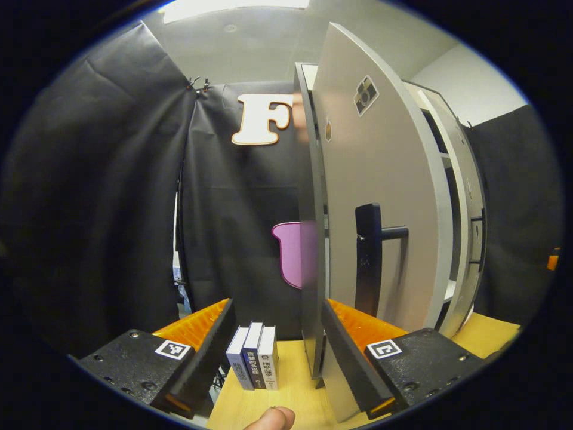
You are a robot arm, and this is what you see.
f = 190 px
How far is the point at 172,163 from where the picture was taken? around 52.7 centimeters
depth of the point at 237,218 around 65.0 centimeters
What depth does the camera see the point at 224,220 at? around 64.2 centimeters
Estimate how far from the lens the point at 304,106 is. around 34.1 centimeters
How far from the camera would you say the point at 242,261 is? around 64.1 centimeters
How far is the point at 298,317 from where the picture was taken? around 62.5 centimeters
